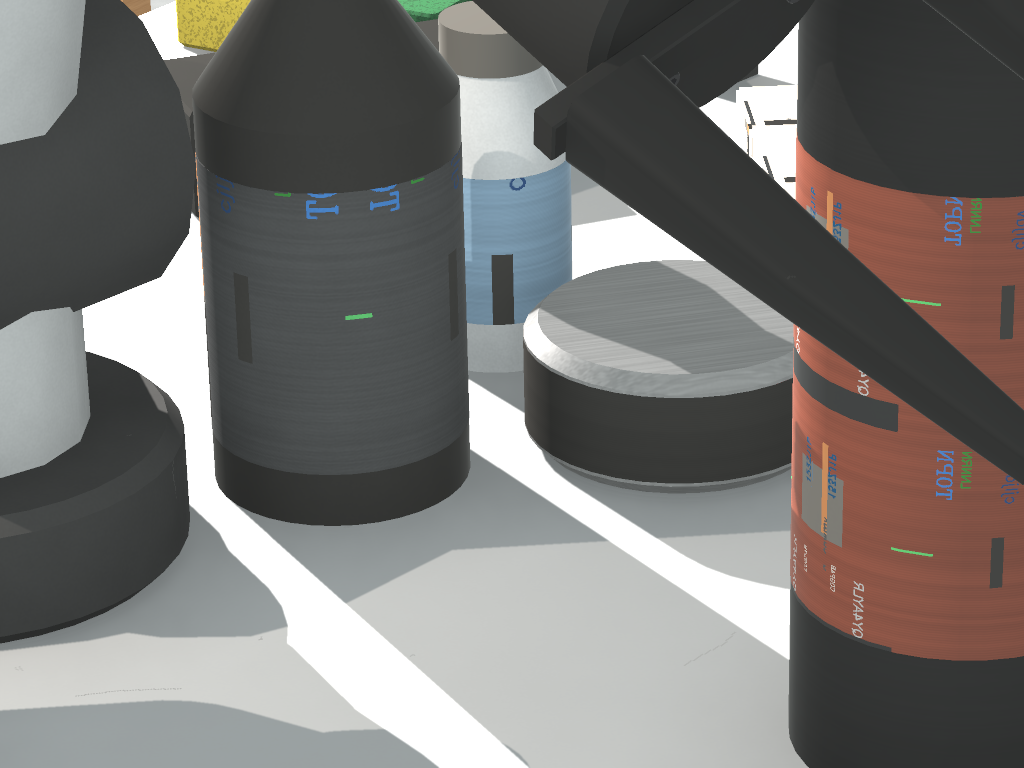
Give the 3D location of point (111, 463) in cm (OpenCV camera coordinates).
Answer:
(-10.1, 2.0, 90.7)

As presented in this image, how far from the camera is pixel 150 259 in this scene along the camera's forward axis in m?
0.911

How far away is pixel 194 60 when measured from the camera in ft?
3.850

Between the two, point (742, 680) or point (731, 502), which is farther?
point (731, 502)

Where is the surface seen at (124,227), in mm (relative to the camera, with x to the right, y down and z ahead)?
(-96, -39, 893)

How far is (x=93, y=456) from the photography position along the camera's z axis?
0.911 m

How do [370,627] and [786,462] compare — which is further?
[786,462]

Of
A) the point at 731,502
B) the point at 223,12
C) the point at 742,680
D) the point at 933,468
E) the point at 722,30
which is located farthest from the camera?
the point at 223,12

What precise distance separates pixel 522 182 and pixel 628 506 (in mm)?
108

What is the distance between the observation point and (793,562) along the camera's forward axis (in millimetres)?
825

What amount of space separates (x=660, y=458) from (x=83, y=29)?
0.629 feet

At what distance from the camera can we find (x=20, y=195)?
0.865 metres

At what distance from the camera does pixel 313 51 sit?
90.7cm

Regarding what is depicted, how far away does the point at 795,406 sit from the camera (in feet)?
2.653

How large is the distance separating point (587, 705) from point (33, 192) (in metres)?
0.181

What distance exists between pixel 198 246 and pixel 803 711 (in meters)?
0.357

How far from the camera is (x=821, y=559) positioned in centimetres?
80.8

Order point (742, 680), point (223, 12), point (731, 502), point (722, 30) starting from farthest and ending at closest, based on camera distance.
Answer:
point (223, 12) → point (731, 502) → point (742, 680) → point (722, 30)

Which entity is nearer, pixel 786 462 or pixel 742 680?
pixel 742 680

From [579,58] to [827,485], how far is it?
155 millimetres

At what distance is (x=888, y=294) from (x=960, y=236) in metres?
0.110

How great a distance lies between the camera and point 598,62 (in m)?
0.679

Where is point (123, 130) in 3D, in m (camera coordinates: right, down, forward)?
(-0.095, -0.062, 0.886)
